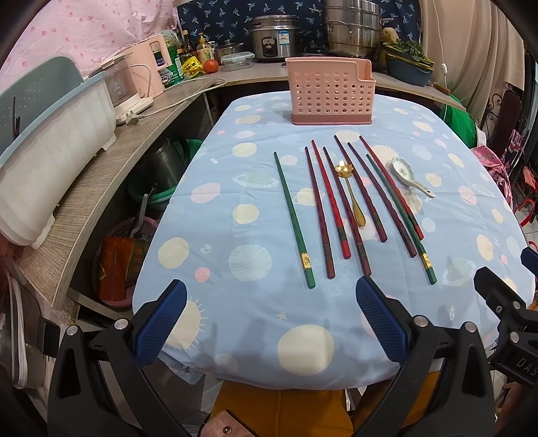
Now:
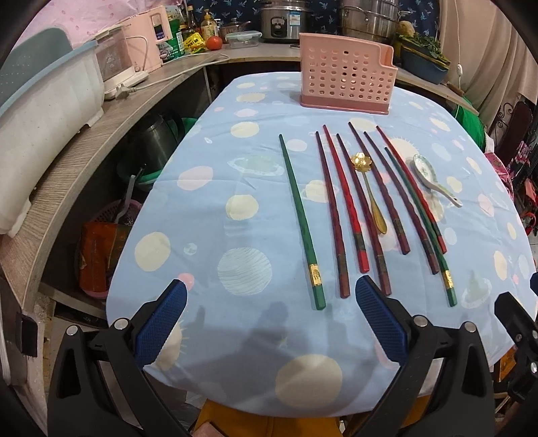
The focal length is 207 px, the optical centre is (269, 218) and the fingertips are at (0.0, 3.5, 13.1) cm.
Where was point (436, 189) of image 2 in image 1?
[413, 186]
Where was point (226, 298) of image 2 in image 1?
[236, 284]
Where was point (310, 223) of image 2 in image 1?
[301, 222]
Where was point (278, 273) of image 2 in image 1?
[277, 262]
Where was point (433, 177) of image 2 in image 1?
[411, 175]
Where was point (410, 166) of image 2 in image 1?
[389, 169]
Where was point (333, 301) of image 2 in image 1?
[322, 281]
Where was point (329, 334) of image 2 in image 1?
[320, 308]
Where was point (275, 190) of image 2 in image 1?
[272, 198]
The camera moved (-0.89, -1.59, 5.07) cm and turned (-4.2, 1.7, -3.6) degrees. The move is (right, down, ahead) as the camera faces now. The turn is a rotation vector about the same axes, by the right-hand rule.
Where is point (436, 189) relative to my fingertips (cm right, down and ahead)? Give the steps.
Match in image 1: (413, 186)
Lens distortion: too large to triangulate
Depth by eye: about 20.5 cm
Right of the camera: about 22.0 cm
Down from the camera: about -3.7 cm
Offset = (right, down, depth) - fingertips = (22.0, -3.7, 20.5) - (0.0, 3.5, 13.1) = (22.0, -7.2, 7.4) cm
Between the fingers? no
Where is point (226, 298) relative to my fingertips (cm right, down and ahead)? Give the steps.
Match in image 1: (236, 284)
Lens distortion: too large to triangulate
Depth by eye: about 16.4 cm
Right of the camera: about -3.7 cm
Down from the camera: about 6.8 cm
Offset = (right, down, depth) - fingertips = (-3.7, 6.8, 16.4) - (0.0, 3.5, 13.1) = (-3.7, 3.3, 3.3) cm
Between the fingers? no
